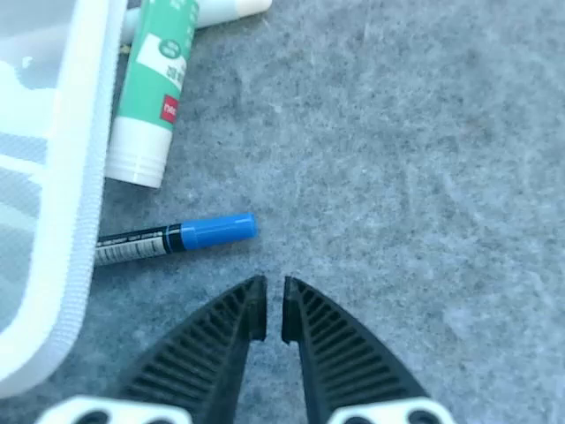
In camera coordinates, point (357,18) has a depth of 16.4 cm.
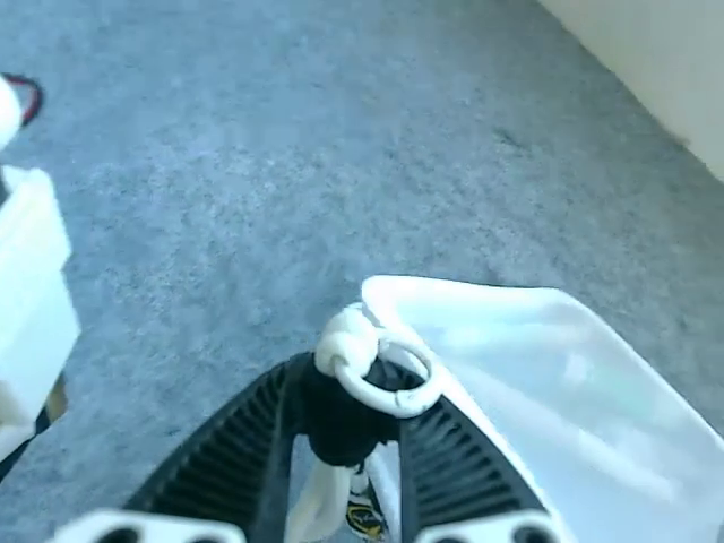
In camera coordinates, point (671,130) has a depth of 48.8 cm.
